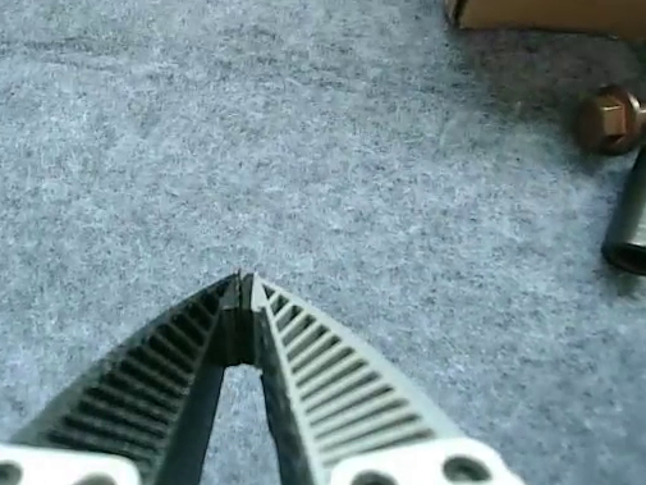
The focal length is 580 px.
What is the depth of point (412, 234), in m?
0.16
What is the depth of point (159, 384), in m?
0.09
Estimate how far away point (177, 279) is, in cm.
16.0
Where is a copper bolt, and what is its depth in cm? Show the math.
Position in the image: (615, 123)
Endpoints: (628, 92), (628, 151)
Span in pixels = 151 - 92 = 59 px
Real span ≈ 1.6 cm
Depth = focal length × real span / span in pixels = 580 × 1.6 / 59 = 15.7 cm
